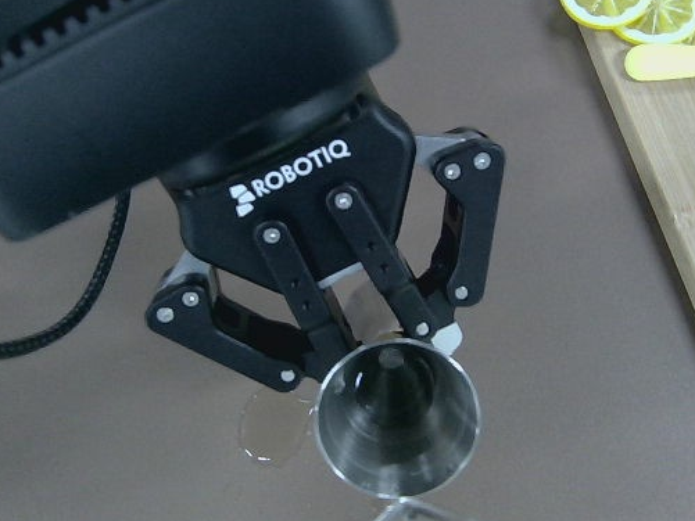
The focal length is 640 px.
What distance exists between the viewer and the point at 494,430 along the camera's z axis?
0.372m

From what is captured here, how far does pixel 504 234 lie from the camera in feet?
1.287

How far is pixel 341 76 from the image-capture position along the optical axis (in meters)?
0.112

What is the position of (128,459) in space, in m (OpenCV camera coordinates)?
(-0.128, 0.117, 0.385)

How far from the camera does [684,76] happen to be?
378 mm

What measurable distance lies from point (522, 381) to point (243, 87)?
308mm

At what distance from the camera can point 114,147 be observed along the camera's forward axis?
113mm

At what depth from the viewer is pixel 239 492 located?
1.238 ft

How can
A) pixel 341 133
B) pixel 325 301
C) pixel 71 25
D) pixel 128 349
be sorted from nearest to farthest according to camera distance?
pixel 71 25, pixel 341 133, pixel 325 301, pixel 128 349

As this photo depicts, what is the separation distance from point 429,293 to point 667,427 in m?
0.226

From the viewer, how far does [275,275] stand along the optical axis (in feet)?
0.671

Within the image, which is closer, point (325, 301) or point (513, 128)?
point (325, 301)

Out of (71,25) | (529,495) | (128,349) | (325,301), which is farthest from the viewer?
(128,349)

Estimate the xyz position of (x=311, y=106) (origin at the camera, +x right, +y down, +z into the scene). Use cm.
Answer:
(-1.0, -4.2, 17.2)

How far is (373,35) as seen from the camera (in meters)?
0.110

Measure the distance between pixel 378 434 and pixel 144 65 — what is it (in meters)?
0.144

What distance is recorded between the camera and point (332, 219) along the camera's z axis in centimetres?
20.1

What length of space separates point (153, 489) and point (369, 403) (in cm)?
21.9

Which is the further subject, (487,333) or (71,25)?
(487,333)

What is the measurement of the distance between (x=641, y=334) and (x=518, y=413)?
0.087m

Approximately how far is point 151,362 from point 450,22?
29.0cm

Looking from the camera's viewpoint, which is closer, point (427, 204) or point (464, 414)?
point (464, 414)

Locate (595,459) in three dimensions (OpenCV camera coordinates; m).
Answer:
(0.141, 0.113, 0.365)
